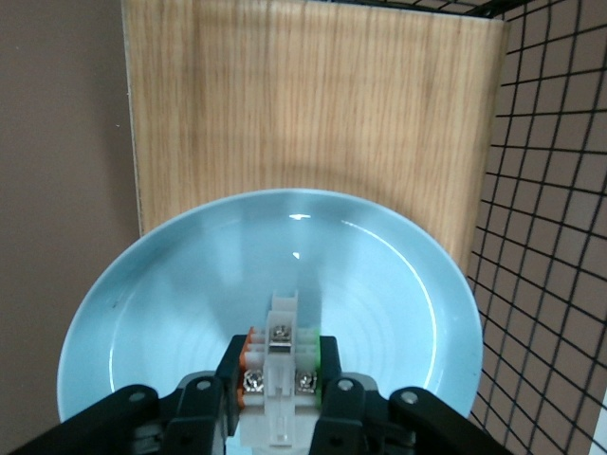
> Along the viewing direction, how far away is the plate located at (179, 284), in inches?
6.0 inches
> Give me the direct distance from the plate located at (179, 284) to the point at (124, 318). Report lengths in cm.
2.6 centimetres
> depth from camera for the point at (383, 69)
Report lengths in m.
0.149 metres
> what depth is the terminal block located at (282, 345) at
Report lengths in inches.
5.2 inches
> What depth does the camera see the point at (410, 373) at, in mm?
184 millimetres
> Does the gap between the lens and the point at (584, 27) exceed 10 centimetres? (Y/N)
Y
